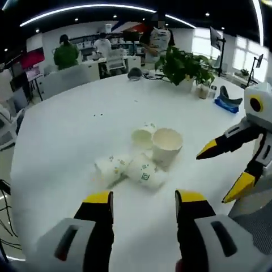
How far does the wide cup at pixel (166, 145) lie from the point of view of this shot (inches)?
10.2 inches.
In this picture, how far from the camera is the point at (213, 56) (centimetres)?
348.8 centimetres.
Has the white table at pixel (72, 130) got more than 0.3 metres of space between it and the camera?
Yes.
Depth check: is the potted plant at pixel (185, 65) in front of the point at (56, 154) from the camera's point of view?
No.
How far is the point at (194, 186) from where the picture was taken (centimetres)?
27.5 centimetres.
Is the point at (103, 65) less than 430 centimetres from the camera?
Yes.
